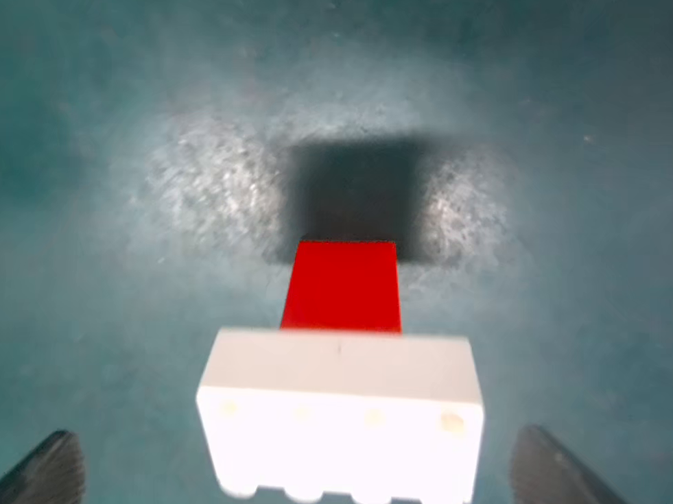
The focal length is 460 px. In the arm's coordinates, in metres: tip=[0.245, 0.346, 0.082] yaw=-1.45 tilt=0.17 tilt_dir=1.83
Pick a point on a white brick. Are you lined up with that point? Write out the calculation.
White brick: pixel (337, 413)
Spot straight below the gripper: (295, 401)
Gap right in the picture ≈ 0.010 m
Gap up in the picture ≈ 0.000 m
Picture right, in the arm's axes = (cos(yaw), sin(yaw)) = (cos(-1.45), sin(-1.45)) = (0.121, -0.993)
Picture up, in the arm's axes = (-sin(yaw), cos(yaw)) = (0.993, 0.121)
Move = gap right × picture right + gap up × picture up = 0.010 × (0.121, -0.993) + 0.000 × (0.993, 0.121) = (0.001, -0.010) m
Goal = tip + move = (0.245, 0.346) + (0.001, -0.010) = (0.246, 0.336) m
Distance to move = √(0.001² + (-0.010)²) = 0.010 m
Lined up (within 0.02 m)? 0.010 < 0.02, so yes
